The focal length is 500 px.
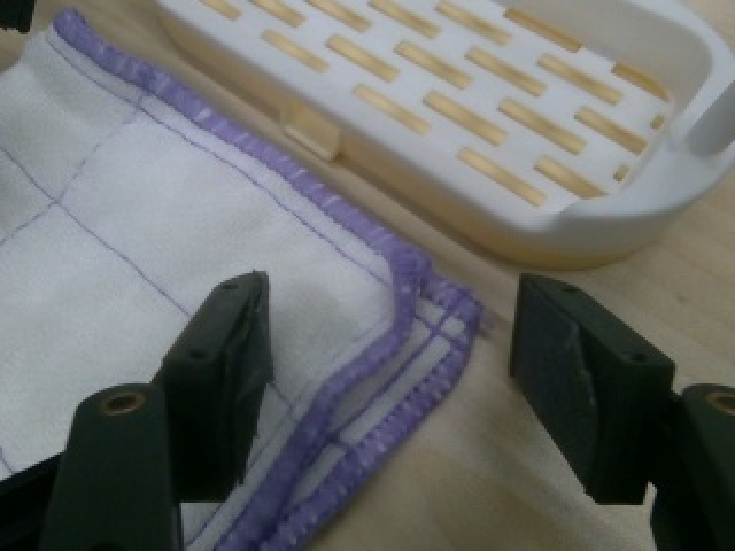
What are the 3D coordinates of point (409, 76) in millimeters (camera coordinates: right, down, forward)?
(11, -50, 127)

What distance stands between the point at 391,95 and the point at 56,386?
9.8cm

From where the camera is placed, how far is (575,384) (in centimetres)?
7.5

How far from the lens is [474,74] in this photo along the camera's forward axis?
0.416ft

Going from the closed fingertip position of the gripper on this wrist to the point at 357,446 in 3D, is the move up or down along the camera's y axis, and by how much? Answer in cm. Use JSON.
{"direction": "down", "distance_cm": 2.8}

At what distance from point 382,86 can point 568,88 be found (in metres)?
0.046

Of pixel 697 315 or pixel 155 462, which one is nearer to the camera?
pixel 155 462

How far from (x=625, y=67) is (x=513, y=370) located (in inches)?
3.18

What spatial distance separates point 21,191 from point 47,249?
0.017m

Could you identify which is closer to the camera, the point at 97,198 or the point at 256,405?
the point at 256,405

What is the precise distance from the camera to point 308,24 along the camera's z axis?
134mm

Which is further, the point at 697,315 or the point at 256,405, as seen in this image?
the point at 697,315

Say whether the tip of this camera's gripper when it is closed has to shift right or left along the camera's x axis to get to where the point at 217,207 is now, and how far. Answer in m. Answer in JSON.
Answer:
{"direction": "left", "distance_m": 0.034}

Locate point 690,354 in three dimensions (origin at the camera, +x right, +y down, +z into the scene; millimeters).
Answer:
(71, 18, 113)

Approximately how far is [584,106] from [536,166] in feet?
0.071

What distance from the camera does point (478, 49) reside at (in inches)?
5.10

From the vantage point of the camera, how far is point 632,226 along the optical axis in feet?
0.331

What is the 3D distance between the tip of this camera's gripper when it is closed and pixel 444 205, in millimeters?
28

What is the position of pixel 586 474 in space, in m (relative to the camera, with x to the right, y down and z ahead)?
(0.031, 0.028, 0.072)

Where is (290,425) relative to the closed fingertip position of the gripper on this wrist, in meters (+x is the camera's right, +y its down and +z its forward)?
(-0.020, 0.024, -0.012)

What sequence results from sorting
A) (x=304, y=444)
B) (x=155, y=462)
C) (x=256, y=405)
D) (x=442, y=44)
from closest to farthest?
(x=155, y=462), (x=256, y=405), (x=304, y=444), (x=442, y=44)

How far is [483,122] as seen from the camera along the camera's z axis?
0.121 meters

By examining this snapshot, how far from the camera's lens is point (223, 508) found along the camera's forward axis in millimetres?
96

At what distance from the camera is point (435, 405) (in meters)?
0.110

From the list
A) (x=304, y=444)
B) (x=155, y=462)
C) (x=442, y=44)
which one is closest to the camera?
(x=155, y=462)

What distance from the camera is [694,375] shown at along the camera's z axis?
4.39 inches

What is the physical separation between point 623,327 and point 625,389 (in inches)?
0.47
